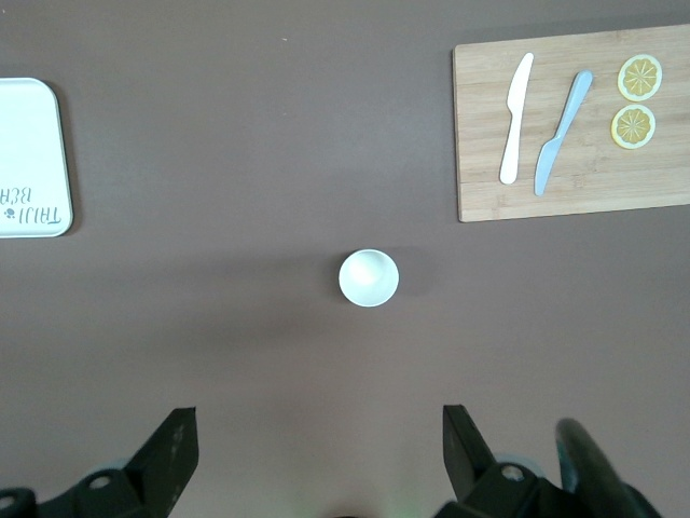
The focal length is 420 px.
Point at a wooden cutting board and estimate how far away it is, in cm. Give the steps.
Position in the image: (479, 130)
Edges: (567, 35), (581, 213)
Span in the image = sqrt((581 - 567)**2 + (213 - 35)**2) = 179 px
Physical span ~ 24.1 cm
Depth = focal length * physical span / span in the image = 420 * 24.1 / 179 = 56.5 cm
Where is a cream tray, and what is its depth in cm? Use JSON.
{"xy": [33, 155], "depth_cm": 59.3}
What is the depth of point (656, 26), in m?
0.562
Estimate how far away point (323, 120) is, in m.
0.586
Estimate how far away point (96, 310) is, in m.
0.634
